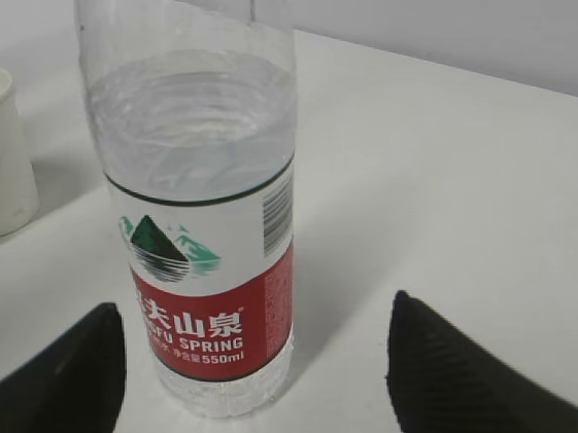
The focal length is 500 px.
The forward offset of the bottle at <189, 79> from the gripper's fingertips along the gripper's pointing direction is 0.040 m.
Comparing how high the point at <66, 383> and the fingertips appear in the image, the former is lower.
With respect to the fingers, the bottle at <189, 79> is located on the left.
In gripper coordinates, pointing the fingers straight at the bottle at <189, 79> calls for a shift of 0.017 m left and 0.053 m up.
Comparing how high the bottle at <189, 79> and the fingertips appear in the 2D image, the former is higher.
